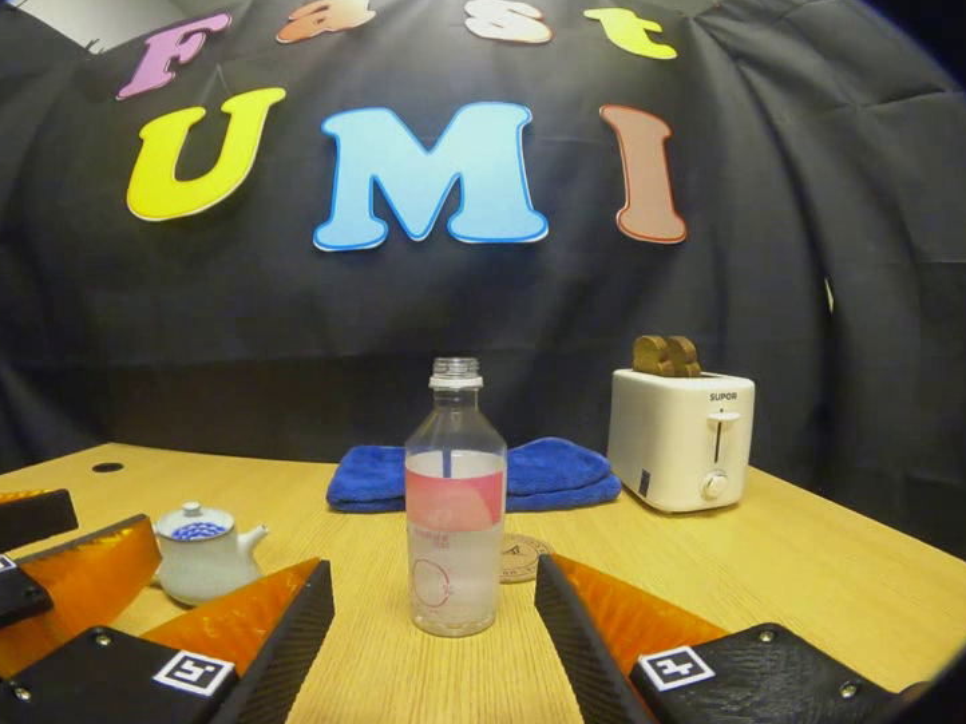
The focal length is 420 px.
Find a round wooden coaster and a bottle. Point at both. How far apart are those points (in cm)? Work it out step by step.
Round wooden coaster: pixel (519, 549), depth ≈ 35.1 cm
Bottle: pixel (455, 448), depth ≈ 21.3 cm
Gap across the image ≈ 14.9 cm
Depth gap = 35.1 − 21.3 = 13.8 cm
Distance = √(gap across the image² + depth gap²) = √(14.9² + 13.8²) = 20.3 cm
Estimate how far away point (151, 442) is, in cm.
64.3
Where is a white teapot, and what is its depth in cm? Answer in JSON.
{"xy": [210, 566], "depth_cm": 23.5}
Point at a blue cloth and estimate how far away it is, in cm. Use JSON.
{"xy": [562, 475], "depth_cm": 45.9}
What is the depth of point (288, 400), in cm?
62.6
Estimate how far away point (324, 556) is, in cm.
34.5
